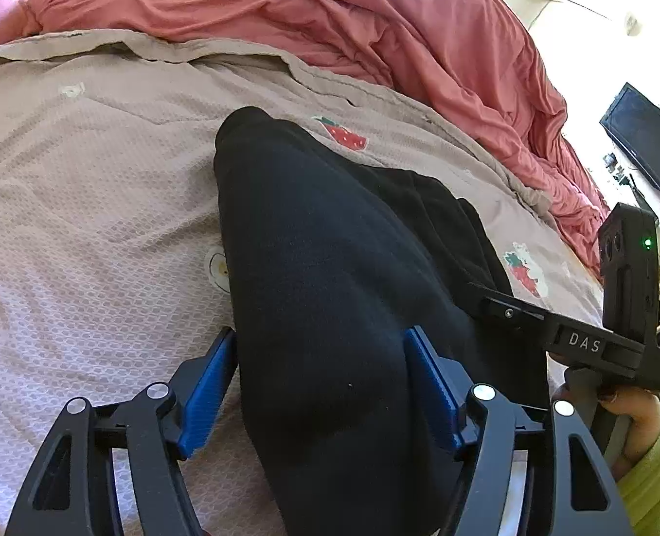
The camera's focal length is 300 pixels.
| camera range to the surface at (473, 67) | 48.6 cm |
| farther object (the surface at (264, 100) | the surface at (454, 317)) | the surface at (264, 100) |
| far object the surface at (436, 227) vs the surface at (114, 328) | the surface at (436, 227) |
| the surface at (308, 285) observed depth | 10.6 cm |
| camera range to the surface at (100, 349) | 10.5 cm |
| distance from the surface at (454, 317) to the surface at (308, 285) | 8.1 cm |
